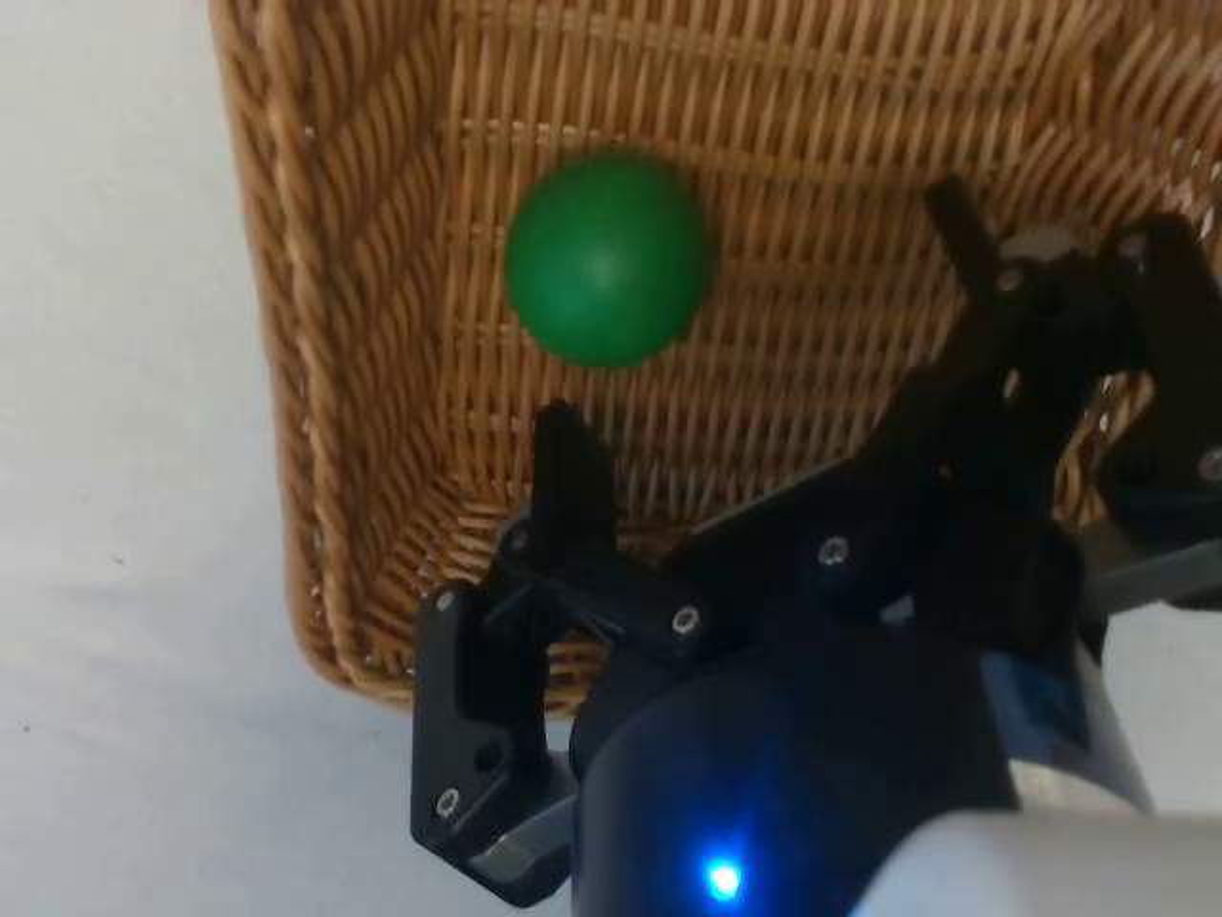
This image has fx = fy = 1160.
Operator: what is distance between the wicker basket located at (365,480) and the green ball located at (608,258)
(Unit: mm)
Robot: 79
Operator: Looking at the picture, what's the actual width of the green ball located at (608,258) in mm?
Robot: 45
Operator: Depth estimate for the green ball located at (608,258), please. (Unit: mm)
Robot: 237
